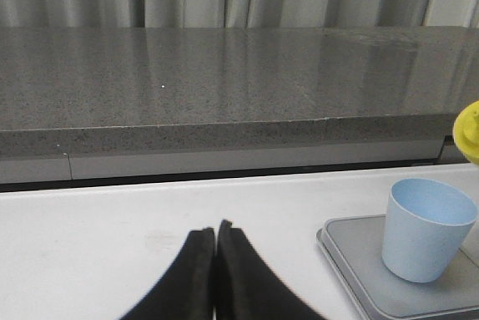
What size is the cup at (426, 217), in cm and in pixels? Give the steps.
Real size ≈ 10.0 cm
Endpoints: (398, 275), (444, 183)
Size in pixels = √((444 − 398)² + (275 − 183)²) = 103 px
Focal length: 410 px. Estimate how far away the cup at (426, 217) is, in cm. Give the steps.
Depth = focal length × real size / size in pixels = 410 × 10.0 / 103 = 39.8 cm
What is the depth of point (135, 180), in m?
0.609
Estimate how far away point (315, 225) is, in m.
0.537
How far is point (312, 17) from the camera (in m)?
1.180
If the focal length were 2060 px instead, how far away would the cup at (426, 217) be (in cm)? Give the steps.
Depth = focal length × real size / size in pixels = 2060 × 10.0 / 103 = 200.0 cm
